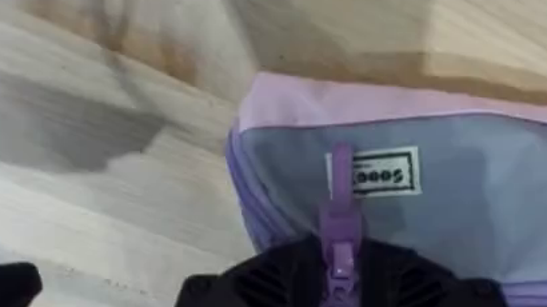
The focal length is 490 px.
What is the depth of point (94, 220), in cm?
27.1
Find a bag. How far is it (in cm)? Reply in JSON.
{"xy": [538, 195], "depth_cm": 20.9}
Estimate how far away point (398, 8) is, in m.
0.218
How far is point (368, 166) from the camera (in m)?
0.213
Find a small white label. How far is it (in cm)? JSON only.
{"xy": [387, 172], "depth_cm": 21.3}
